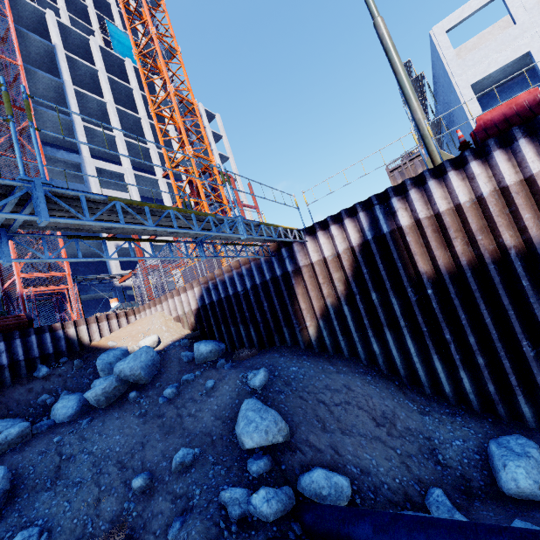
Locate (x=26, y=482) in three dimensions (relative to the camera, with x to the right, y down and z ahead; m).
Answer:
(-6.23, 5.45, 7.03)

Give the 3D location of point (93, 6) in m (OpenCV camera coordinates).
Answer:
(-23.90, -35.55, 38.06)

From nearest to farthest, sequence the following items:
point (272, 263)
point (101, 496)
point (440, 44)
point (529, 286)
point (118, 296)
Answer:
point (101, 496) → point (529, 286) → point (272, 263) → point (440, 44) → point (118, 296)

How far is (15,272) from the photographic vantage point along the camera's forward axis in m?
15.9

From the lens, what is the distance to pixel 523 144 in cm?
679

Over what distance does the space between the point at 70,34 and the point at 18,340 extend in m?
35.0

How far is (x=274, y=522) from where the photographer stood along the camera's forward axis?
4.92 meters

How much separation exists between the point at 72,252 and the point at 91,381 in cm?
1735

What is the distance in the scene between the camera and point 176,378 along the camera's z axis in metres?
9.87

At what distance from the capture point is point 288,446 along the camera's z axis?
21.5ft

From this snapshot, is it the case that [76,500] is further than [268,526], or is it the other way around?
[76,500]

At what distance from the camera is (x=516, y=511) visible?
5.18m

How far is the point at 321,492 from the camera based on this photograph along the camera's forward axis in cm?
550

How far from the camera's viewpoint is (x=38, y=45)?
1034 inches

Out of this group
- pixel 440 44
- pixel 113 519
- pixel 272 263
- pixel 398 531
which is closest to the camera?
pixel 398 531

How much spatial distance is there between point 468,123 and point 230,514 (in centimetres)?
2352

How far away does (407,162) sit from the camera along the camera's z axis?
45.8 feet

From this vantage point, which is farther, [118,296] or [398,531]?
[118,296]

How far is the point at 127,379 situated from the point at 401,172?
608 inches

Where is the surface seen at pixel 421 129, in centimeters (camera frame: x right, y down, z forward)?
(482, -445, 900)

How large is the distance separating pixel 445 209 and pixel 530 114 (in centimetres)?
284

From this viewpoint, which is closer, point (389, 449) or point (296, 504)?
point (296, 504)

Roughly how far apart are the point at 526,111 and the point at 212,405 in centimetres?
1145
